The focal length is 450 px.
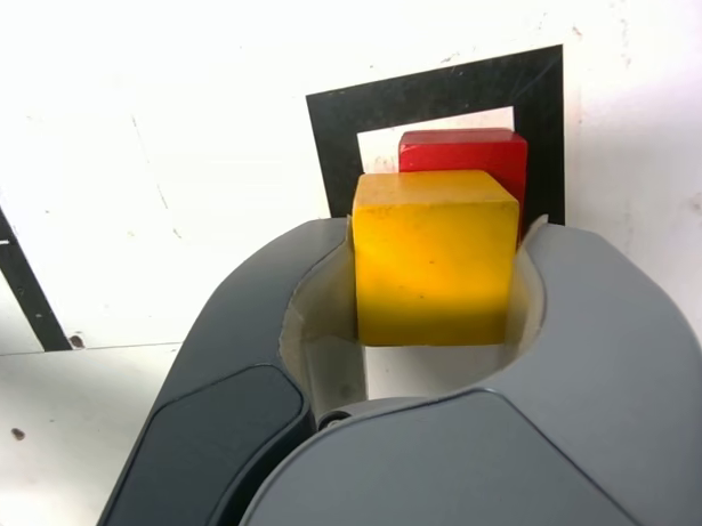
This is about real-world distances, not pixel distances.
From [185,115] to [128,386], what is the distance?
165mm

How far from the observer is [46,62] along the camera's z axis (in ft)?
0.631

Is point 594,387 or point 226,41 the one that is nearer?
point 594,387

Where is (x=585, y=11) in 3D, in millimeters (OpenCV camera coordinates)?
(82, -88, 154)

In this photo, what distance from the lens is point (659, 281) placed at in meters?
0.187

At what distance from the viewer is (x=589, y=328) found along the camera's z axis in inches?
2.85

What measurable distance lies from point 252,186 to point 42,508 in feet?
1.019

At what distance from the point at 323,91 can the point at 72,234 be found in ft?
0.489

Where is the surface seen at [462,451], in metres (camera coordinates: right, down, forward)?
(0.014, 0.024, 0.056)

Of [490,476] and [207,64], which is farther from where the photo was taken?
[207,64]

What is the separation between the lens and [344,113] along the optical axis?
18.1cm

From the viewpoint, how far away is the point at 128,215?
21.5 centimetres

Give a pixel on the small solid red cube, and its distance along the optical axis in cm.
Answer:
(474,158), 13.8 cm

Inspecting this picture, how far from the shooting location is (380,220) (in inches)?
4.07

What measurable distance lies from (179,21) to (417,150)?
11.4 cm

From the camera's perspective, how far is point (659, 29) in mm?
153

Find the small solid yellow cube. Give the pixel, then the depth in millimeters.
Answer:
[436, 258], 104 millimeters

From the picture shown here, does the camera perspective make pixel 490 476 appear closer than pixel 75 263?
Yes

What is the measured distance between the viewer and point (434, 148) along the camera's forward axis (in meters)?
0.139
